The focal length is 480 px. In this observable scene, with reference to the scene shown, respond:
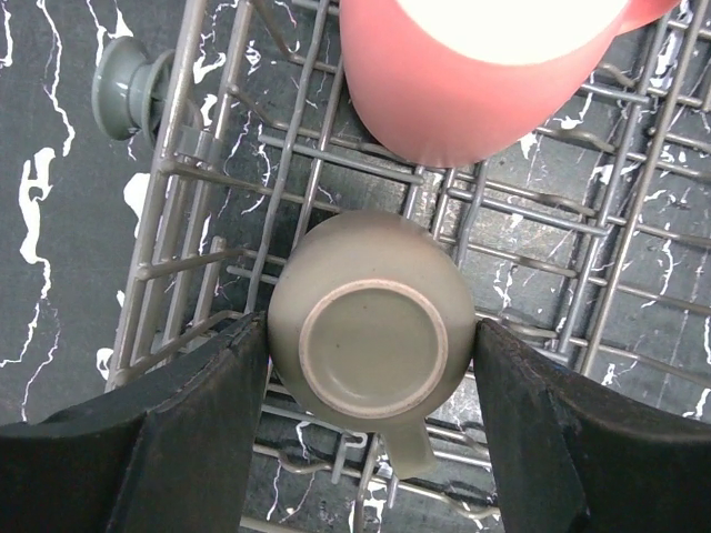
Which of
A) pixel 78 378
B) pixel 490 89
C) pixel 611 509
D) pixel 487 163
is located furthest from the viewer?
pixel 78 378

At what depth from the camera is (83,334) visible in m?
0.226

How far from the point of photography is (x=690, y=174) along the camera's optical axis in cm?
20.6

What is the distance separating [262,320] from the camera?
14.2cm

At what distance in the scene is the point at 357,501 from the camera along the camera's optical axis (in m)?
0.228

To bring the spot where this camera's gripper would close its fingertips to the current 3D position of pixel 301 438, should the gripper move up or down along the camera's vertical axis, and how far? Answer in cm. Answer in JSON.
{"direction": "down", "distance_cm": 6.3}

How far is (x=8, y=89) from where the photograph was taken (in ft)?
0.704

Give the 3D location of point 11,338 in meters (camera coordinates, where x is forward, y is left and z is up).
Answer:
(0.227, 0.159, -0.033)

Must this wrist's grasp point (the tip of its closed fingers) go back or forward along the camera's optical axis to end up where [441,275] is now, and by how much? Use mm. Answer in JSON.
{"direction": "back", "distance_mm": 19}

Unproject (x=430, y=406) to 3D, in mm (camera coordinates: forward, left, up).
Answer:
(132, -21, -39)

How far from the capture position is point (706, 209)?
211 millimetres

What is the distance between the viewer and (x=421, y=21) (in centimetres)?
9.9

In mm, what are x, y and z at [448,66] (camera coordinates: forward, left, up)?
(105, -21, 44)

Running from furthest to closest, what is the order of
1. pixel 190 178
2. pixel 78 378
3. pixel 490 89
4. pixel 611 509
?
pixel 78 378 → pixel 190 178 → pixel 490 89 → pixel 611 509

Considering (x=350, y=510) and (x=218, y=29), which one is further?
(x=350, y=510)

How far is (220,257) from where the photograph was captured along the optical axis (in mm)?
187

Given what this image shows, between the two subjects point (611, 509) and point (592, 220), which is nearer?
point (611, 509)

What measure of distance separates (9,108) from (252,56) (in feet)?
0.358

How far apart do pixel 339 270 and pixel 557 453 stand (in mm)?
68

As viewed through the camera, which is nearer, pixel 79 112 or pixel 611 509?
pixel 611 509

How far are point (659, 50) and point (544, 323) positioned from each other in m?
0.131

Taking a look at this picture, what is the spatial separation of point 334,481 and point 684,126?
0.227 meters

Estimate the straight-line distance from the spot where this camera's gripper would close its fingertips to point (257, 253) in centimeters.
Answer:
8.7

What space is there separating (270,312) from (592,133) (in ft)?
0.534

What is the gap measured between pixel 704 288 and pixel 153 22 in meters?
0.275

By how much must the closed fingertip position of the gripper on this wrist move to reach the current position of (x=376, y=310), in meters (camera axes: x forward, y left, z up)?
(-0.027, -0.001, 0.008)

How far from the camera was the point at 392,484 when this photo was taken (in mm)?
226
